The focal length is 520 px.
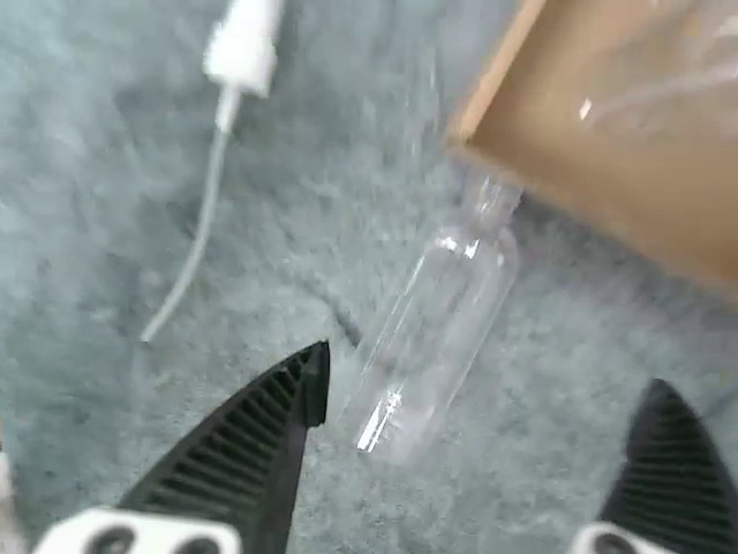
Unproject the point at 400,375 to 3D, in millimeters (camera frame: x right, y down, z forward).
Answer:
(9, 42, 225)

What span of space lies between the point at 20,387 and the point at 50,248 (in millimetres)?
66

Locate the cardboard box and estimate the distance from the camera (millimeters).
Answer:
(601,151), 212 millimeters

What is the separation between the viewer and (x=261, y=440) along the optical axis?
96 millimetres

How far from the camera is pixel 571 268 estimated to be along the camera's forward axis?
213 millimetres

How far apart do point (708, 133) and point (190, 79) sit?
209mm

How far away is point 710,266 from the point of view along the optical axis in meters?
0.215

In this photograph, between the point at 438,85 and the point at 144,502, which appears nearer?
the point at 144,502

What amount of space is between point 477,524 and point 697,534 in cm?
17.5

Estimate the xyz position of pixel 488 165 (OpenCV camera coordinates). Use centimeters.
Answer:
(4.4, -4.5, 21.0)

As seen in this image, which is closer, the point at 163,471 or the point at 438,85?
the point at 163,471

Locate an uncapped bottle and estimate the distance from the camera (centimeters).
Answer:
(444, 329), 22.1 centimeters

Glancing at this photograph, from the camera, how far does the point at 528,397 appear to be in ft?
0.733

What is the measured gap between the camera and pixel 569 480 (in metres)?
0.230

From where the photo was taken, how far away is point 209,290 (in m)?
0.223

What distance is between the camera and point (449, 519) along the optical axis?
23.7cm

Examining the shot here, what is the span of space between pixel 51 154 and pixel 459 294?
0.587ft

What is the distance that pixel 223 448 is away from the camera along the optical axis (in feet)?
0.303
